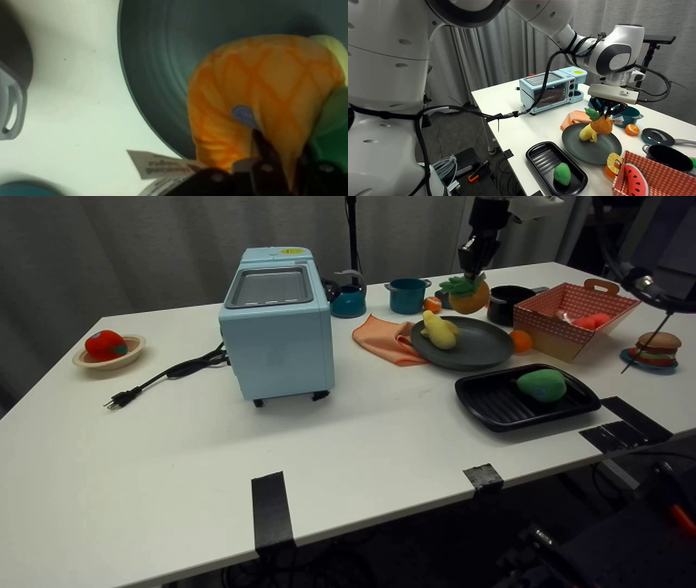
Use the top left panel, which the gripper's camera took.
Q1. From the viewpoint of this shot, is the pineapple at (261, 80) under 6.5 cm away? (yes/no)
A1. no

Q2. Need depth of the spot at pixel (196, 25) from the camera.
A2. about 29.4 cm

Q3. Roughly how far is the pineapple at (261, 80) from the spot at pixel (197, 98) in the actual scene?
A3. about 3.3 cm

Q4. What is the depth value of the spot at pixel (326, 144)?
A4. about 13.4 cm

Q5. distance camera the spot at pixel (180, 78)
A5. about 31.0 cm

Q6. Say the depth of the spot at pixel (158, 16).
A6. about 28.8 cm

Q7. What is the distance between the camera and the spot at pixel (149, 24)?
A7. about 28.6 cm

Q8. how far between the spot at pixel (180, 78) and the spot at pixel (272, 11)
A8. about 9.5 cm

